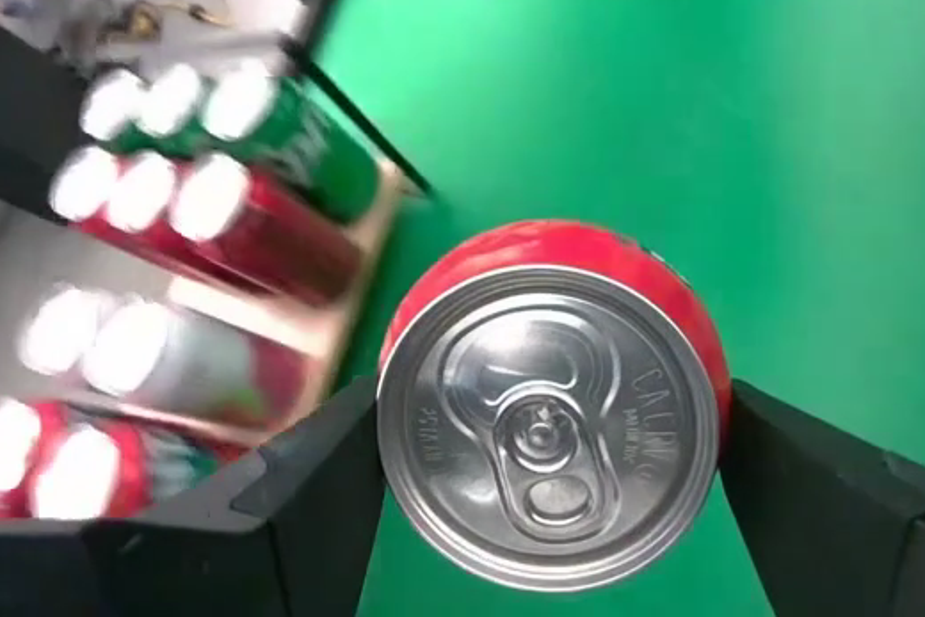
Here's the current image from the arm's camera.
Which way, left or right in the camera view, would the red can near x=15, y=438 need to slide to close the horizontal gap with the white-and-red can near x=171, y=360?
Right
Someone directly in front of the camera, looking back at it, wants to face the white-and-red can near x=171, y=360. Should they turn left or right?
Right
